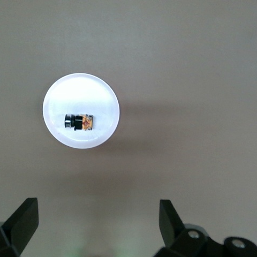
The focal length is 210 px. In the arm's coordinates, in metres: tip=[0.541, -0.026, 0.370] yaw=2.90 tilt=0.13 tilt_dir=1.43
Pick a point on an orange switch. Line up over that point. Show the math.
Orange switch: pixel (79, 122)
Spot straight below the gripper: (106, 118)
Offset right in the picture ~ -0.065 m
Offset up in the picture ~ -0.004 m
Picture right, in the arm's axes = (cos(yaw), sin(yaw)) = (cos(2.90), sin(2.90)) = (-0.971, 0.239)
Picture up, in the arm's axes = (-sin(yaw), cos(yaw)) = (-0.239, -0.971)
Move = offset right * picture right + offset up * picture up = -0.065 * (-0.971, 0.239) + (-0.004) * (-0.239, -0.971) = (0.064, -0.012) m
Goal = tip + move = (0.541, -0.026) + (0.064, -0.012) = (0.605, -0.038) m
Distance to move = sqrt(0.064**2 + (-0.012)**2) = 0.065 m
Lined up before moving (within 0.02 m)? 0.065 >= 0.02, so no
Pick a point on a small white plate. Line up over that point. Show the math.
Small white plate: pixel (82, 95)
Spot straight below the gripper: (106, 118)
Offset right in the picture ~ -0.057 m
Offset up in the picture ~ 0.057 m
Picture right, in the arm's axes = (cos(yaw), sin(yaw)) = (cos(2.90), sin(2.90)) = (-0.971, 0.239)
Picture up, in the arm's axes = (-sin(yaw), cos(yaw)) = (-0.239, -0.971)
Move = offset right * picture right + offset up * picture up = -0.057 * (-0.971, 0.239) + 0.057 * (-0.239, -0.971) = (0.042, -0.069) m
Goal = tip + move = (0.541, -0.026) + (0.042, -0.069) = (0.583, -0.095) m
Distance to move = sqrt(0.042**2 + (-0.069)**2) = 0.081 m
Lined up before moving (within 0.02 m)? 0.081 >= 0.02, so no
